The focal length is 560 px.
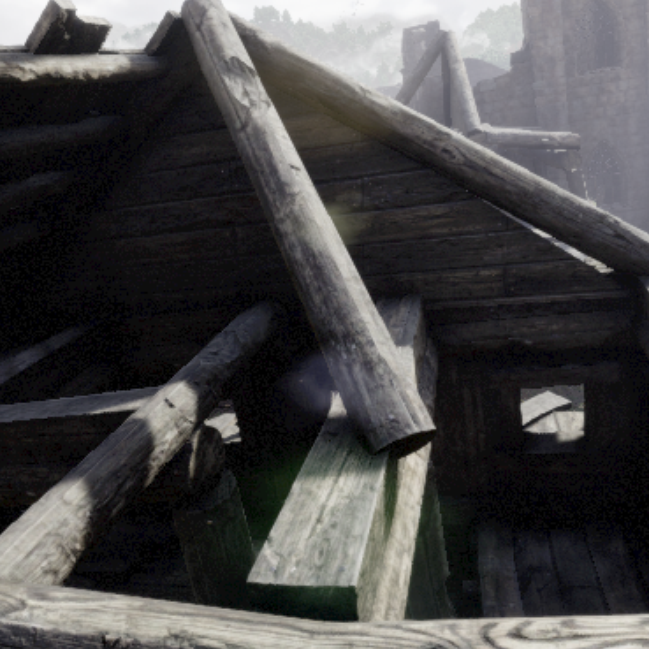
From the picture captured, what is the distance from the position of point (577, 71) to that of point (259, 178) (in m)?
24.7

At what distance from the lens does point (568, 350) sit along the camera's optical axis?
6.11 meters

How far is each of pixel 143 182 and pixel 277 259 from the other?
1.81 meters

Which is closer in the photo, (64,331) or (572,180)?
(64,331)

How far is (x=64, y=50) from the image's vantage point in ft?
14.3

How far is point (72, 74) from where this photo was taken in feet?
14.4

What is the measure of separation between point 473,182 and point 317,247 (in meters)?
2.43

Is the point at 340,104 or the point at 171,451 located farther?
the point at 340,104

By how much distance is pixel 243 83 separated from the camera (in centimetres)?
476

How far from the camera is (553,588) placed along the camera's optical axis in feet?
19.8

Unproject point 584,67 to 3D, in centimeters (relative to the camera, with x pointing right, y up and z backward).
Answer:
(1499, 1483, -3150)

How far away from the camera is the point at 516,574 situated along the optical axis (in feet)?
20.5

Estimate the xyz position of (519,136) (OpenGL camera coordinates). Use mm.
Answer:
(5260, 5097, -14857)

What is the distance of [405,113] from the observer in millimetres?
5408

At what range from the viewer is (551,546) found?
6703 mm

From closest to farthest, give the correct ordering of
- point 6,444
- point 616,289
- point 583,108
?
point 6,444
point 616,289
point 583,108

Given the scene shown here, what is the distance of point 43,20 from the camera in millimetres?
3952

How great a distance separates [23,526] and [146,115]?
4.42 metres

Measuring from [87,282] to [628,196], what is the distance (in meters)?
25.3

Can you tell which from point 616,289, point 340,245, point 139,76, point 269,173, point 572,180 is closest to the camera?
point 340,245

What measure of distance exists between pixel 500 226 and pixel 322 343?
2.93 metres

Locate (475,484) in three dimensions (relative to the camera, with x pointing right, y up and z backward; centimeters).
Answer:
(191, -200, -720)

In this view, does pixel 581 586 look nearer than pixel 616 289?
No
